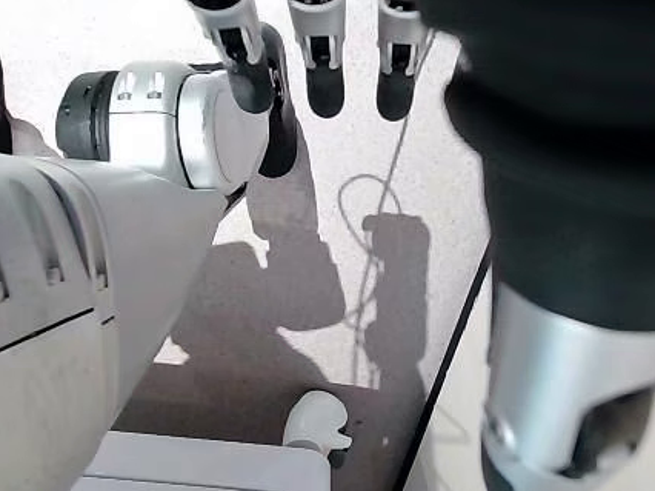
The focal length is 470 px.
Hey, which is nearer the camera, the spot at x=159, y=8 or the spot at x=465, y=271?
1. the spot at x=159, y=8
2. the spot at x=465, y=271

1

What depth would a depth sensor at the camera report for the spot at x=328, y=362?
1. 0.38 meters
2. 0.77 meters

2

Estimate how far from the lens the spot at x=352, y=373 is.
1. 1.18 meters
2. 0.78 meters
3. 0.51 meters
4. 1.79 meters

2

